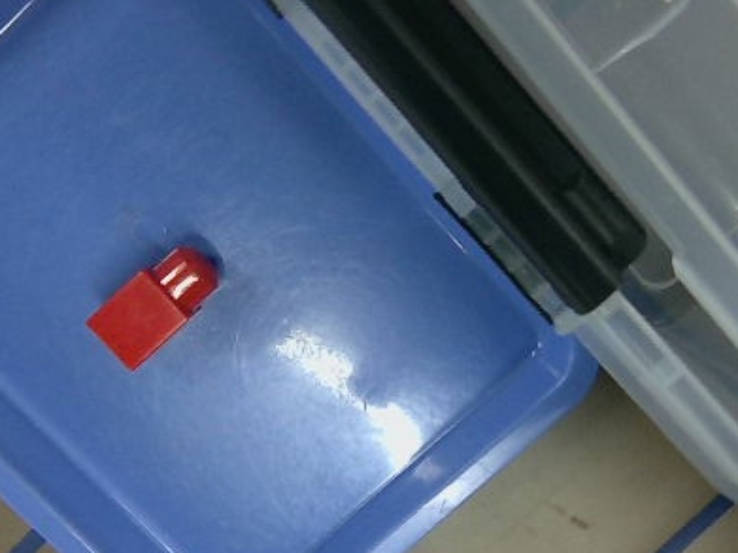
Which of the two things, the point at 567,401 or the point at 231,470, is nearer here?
the point at 567,401

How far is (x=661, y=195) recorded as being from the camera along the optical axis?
0.24 m

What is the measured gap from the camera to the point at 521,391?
421 mm

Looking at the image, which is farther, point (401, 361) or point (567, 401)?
point (401, 361)

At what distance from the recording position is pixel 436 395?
43.2 cm

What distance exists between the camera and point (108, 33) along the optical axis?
0.41m

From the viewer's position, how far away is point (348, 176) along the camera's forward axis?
41.8cm

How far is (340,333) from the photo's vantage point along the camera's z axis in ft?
1.41

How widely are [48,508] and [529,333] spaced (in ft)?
0.80

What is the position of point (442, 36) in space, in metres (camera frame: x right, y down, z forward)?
(0.021, -0.067, 0.245)

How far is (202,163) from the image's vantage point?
0.42 m

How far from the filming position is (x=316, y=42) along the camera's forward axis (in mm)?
250

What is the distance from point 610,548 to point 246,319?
0.720 feet

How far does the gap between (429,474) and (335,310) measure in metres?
0.09

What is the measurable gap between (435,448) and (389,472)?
26 millimetres

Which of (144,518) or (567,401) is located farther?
(144,518)

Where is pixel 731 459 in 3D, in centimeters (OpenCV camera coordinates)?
(10.9, 5.5, 25.7)

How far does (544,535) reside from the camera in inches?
17.37

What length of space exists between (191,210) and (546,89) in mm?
227

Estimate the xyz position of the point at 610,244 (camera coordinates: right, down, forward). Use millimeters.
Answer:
(71, -9, 254)

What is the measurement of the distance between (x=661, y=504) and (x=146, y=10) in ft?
1.14
